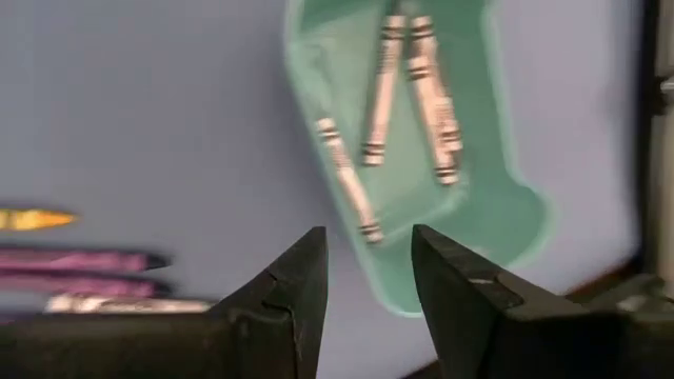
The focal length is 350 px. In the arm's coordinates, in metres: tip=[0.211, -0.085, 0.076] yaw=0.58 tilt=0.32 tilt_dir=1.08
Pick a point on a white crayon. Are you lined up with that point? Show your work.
White crayon: at (348, 175)
Where the gripper would land: (310, 190)
Error right in the picture ≈ 0.020 m
Error up in the picture ≈ 0.010 m
Picture right, in the arm's axes = (cos(yaw), sin(yaw)) = (cos(0.58), sin(0.58)) = (0.836, 0.548)
Picture up, in the arm's axes = (-sin(yaw), cos(yaw)) = (-0.548, 0.836)
Move = error right · picture right + error up · picture up = 0.020 · (0.836, 0.548) + 0.010 · (-0.548, 0.836) = (0.011, 0.019) m
Target = tip + move = (0.211, -0.085) + (0.011, 0.019) = (0.222, -0.066) m
Distance to move = √(0.011² + 0.019²) = 0.022 m
Lined up (within 0.02 m)? 0.022 ≥ 0.02, so no
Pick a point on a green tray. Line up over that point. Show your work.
Green tray: at (488, 211)
Where the gripper would land: (310, 190)
Error right in the picture ≈ 0.104 m
Error up in the picture ≈ -0.014 m
Picture right, in the arm's axes = (cos(yaw), sin(yaw)) = (cos(0.58), sin(0.58)) = (0.836, 0.548)
Picture up, in the arm's axes = (-sin(yaw), cos(yaw)) = (-0.548, 0.836)
Move = error right · picture right + error up · picture up = 0.104 · (0.836, 0.548) + (-0.014) · (-0.548, 0.836) = (0.095, 0.045) m
Target = tip + move = (0.211, -0.085) + (0.095, 0.045) = (0.306, -0.040) m
Distance to move = √(0.095² + 0.045²) = 0.105 m
Lined up before the move (within 0.02 m)? 0.105 ≥ 0.02, so no
